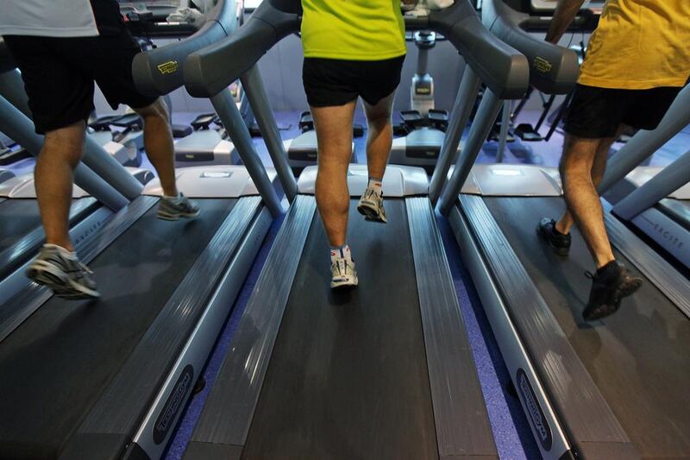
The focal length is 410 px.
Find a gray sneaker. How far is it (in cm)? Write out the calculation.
Position in the image: (62, 274)
Endpoints: (34, 259), (99, 295)
Size in the image = sqrt((99 - 34)^2 + (295 - 259)^2) = 74 px
Actual size ≈ 27.1 cm
Distance = focal length * actual size / size in the image = 410 * 27.1 / 74 = 150.1 cm
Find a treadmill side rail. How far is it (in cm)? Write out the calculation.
Position in the image: (252, 345)
Endpoints: (208, 459), (309, 198)
Size in the image = sqrt((309 - 208)^2 + (459 - 198)^2) = 280 px
Actual size ≈ 99.3 cm
Distance = focal length * actual size / size in the image = 410 * 99.3 / 280 = 145.4 cm
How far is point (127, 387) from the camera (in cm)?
134.2
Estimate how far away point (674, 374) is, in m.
1.337
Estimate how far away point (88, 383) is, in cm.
137.0
